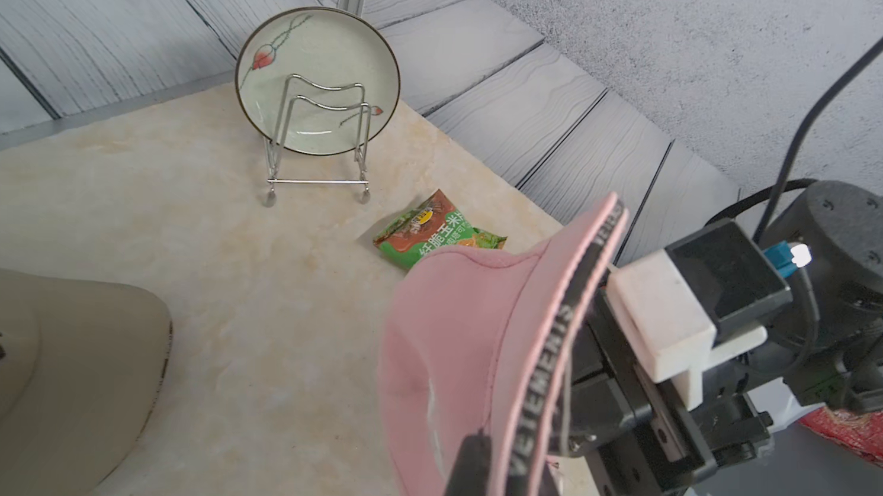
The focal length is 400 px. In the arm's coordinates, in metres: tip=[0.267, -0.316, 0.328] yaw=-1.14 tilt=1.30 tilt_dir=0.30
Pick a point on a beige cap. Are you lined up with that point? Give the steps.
Beige cap: at (34, 356)
Spot straight below the gripper: (488, 446)
Offset right in the picture ≈ -0.224 m
Offset up in the picture ≈ 0.106 m
Picture right, in the arm's axes = (cos(yaw), sin(yaw)) = (cos(-1.14), sin(-1.14)) = (0.418, -0.909)
Picture up, in the arm's axes = (-sin(yaw), cos(yaw)) = (0.909, 0.418)
Move = offset right * picture right + offset up * picture up = -0.224 * (0.418, -0.909) + 0.106 * (0.909, 0.418) = (0.003, 0.248) m
New position = tip + move = (0.267, -0.316) + (0.003, 0.248) = (0.270, -0.068) m
Distance to move = sqrt(0.003^2 + 0.248^2) = 0.248 m
Lined up (within 0.02 m)? 0.248 >= 0.02, so no
